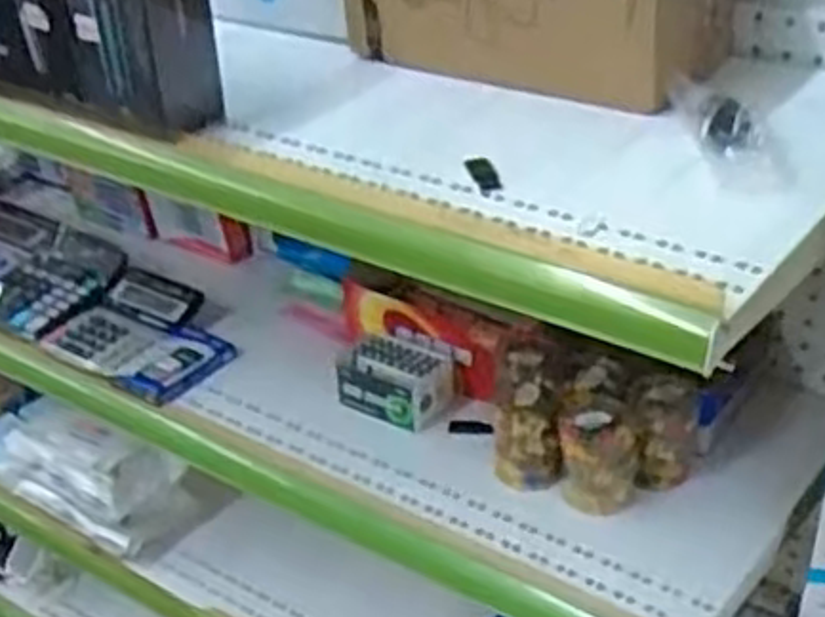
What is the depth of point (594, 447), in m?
0.88
